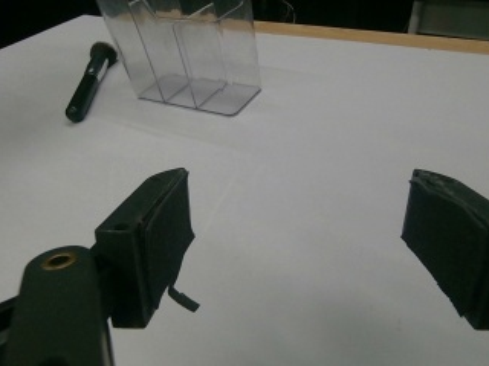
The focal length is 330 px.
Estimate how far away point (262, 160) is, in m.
0.258
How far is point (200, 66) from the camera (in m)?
0.279
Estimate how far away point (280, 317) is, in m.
0.168
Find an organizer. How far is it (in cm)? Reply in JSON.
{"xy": [185, 41], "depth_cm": 26.9}
